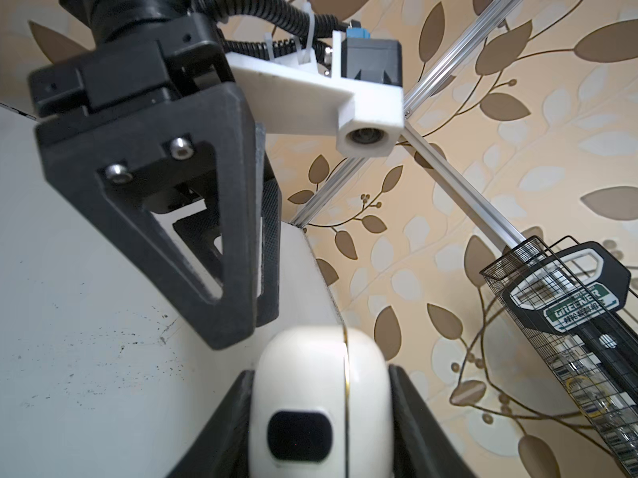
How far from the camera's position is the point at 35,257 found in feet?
1.00

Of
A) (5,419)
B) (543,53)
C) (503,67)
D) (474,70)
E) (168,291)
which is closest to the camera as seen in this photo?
(168,291)

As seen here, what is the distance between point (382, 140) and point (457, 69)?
74.4cm

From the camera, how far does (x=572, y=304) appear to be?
0.35 metres

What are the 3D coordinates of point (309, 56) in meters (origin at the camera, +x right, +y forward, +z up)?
(-0.005, 0.133, 0.086)

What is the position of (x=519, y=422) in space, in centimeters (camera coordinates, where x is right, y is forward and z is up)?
(34.7, 47.3, -29.8)

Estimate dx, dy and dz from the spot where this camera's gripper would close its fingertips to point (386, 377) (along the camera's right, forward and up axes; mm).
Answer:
(23, -7, 6)

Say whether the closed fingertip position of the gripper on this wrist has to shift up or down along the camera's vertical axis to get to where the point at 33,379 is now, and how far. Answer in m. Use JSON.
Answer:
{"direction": "down", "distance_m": 0.072}

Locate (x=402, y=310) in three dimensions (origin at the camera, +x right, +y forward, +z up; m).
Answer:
(0.199, 0.642, -0.158)

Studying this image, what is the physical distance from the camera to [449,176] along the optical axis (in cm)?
62.6

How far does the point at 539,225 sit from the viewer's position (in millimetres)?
516

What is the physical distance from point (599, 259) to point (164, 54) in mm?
485

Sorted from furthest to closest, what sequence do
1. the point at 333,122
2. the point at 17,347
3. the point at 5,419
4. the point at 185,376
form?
the point at 185,376
the point at 17,347
the point at 5,419
the point at 333,122

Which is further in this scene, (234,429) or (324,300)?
(324,300)

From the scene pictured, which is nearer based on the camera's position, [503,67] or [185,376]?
[185,376]

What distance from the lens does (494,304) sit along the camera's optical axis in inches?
20.94

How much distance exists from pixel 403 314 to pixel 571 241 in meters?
0.34

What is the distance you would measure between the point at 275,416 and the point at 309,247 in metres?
0.79

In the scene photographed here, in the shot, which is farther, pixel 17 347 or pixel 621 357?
pixel 621 357

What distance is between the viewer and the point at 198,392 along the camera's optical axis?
342mm

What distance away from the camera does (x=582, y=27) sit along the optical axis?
0.55 m

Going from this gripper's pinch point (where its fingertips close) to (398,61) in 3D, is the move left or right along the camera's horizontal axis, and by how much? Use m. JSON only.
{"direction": "right", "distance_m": 0.039}

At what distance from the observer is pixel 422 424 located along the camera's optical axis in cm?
7.3

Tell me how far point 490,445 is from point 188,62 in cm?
67.0

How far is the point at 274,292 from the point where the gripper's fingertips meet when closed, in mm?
70

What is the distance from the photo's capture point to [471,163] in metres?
0.62

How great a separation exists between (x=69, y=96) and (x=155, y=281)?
64 mm
